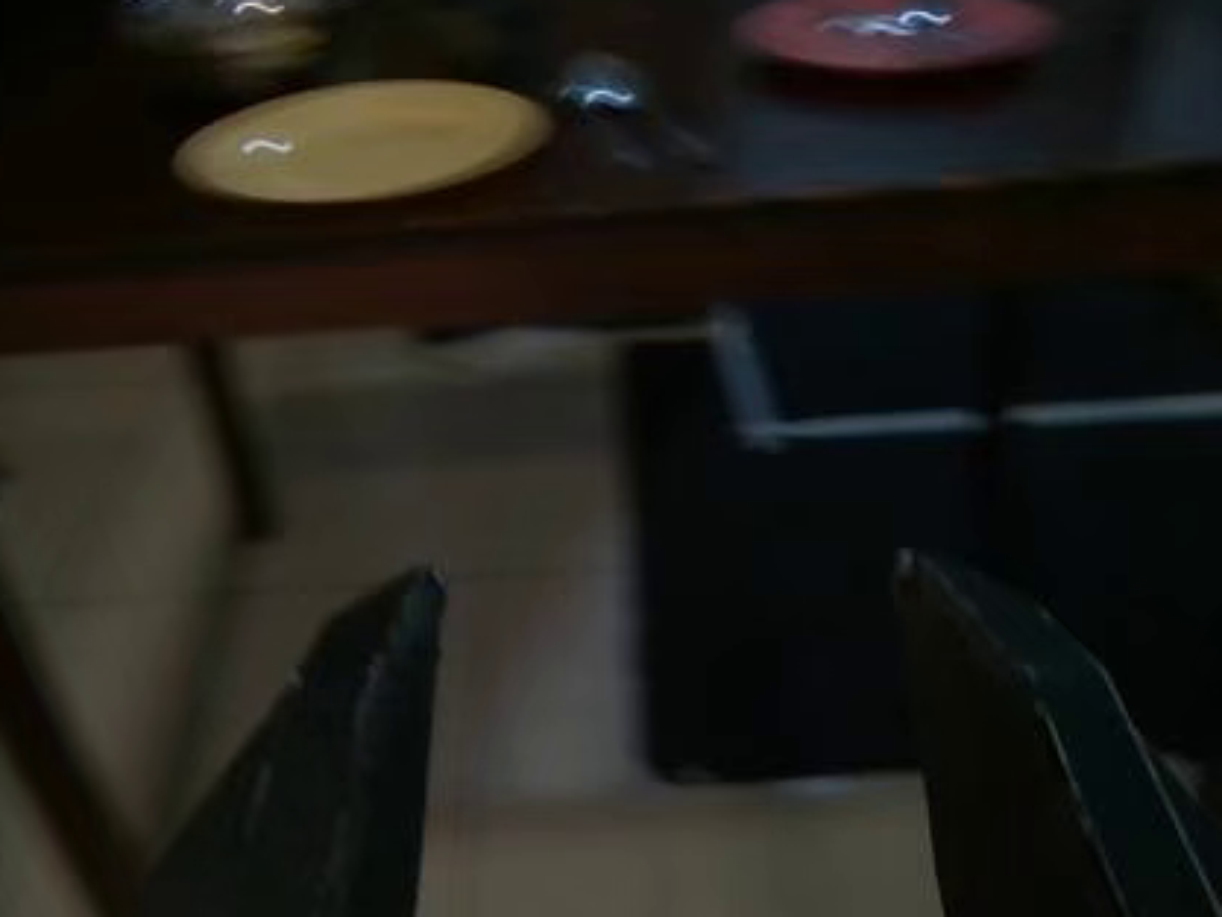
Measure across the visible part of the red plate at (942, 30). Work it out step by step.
Real size ≈ 22.0 cm
Opposite edges: (737, 30), (1056, 30)
Size in the image = 1056 - 737 = 319 px
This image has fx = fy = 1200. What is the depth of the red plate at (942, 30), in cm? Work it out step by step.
Depth = focal length × real size / size in the image = 1200 × 22.0 / 319 = 82.8 cm
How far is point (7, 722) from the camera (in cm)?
86.0
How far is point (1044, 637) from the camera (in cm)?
8.6
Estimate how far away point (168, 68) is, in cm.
88.0
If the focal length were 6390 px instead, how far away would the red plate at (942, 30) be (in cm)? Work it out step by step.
Depth = focal length × real size / size in the image = 6390 × 22.0 / 319 = 440.7 cm
